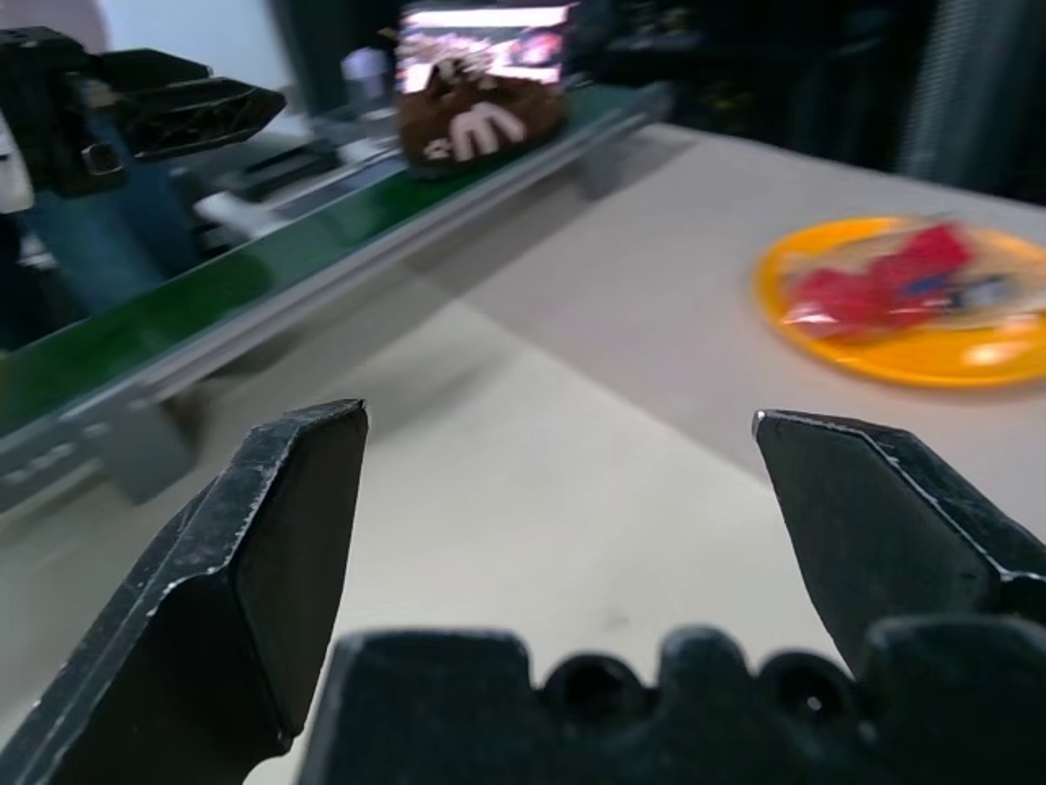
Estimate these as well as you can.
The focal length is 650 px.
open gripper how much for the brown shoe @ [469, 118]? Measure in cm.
7.6 cm
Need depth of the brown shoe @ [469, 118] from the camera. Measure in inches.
18.9 in
